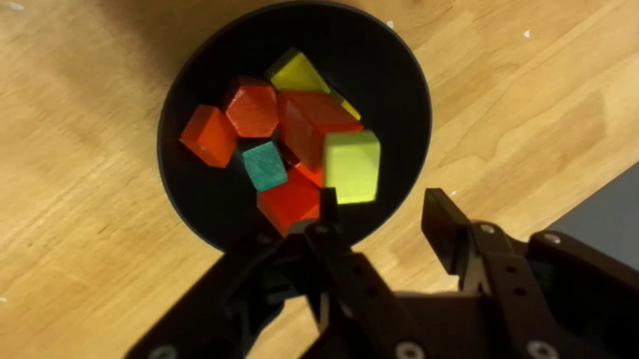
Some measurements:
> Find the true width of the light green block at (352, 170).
1.2 inches.
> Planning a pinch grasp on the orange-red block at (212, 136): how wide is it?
1.4 inches.
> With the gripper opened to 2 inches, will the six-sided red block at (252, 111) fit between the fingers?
Yes.
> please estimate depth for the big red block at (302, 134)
8.5 inches.
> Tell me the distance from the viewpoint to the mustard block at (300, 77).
9.5 inches.
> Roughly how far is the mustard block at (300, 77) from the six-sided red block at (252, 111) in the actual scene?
1.5 inches.
